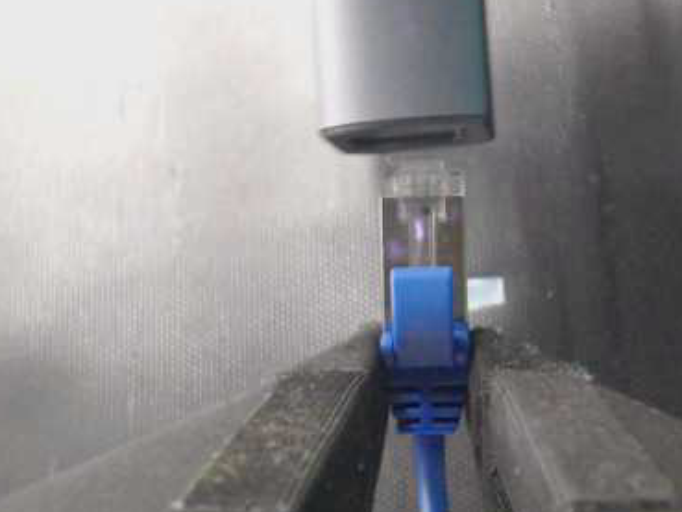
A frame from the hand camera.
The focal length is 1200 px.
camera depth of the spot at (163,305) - 22.6 cm
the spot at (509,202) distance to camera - 21.7 cm
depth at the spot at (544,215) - 21.5 cm
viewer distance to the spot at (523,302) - 21.1 cm
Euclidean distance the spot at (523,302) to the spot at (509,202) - 1.9 cm
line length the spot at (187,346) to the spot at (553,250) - 6.9 cm
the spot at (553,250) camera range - 21.2 cm
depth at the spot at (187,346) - 22.2 cm
